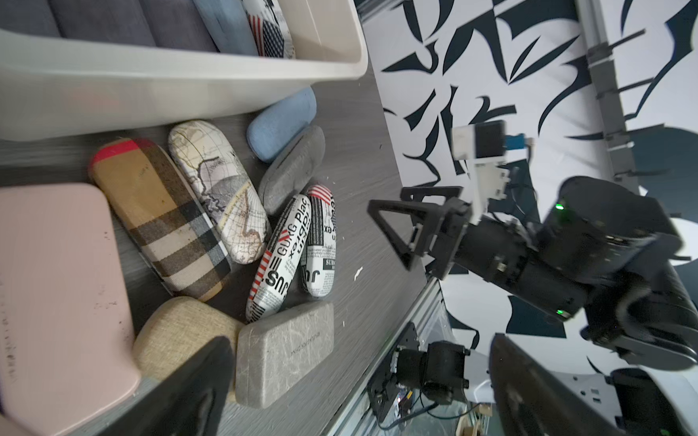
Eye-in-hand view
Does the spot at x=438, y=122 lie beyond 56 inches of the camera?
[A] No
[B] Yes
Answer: A
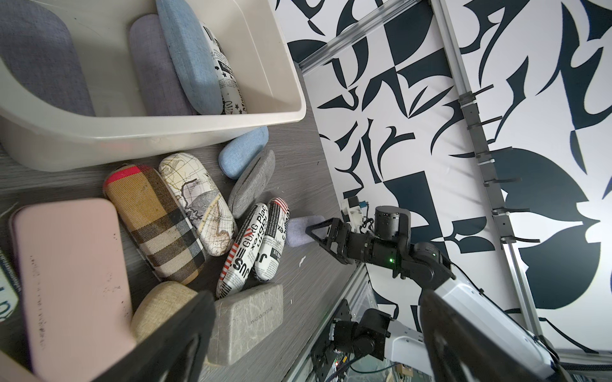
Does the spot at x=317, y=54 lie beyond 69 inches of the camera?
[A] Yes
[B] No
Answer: B
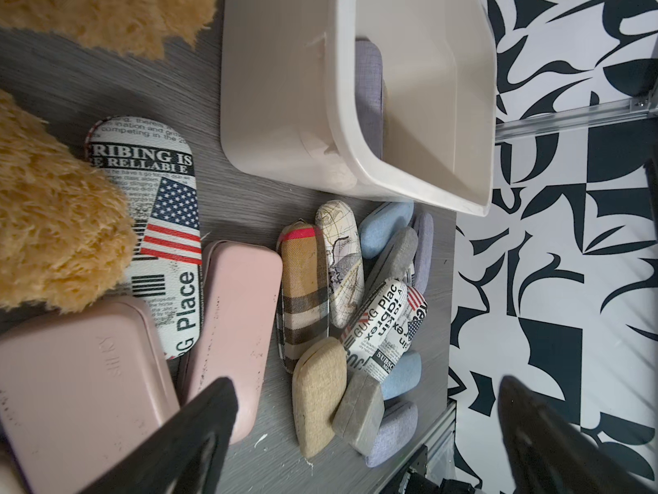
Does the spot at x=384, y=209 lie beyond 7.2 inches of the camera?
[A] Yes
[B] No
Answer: A
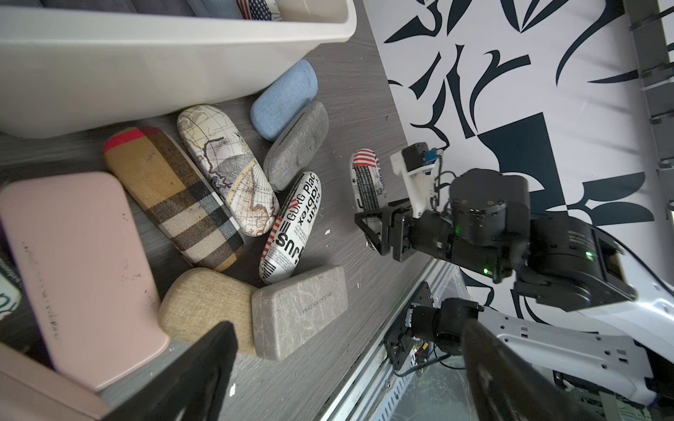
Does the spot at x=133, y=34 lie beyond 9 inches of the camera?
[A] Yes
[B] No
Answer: B
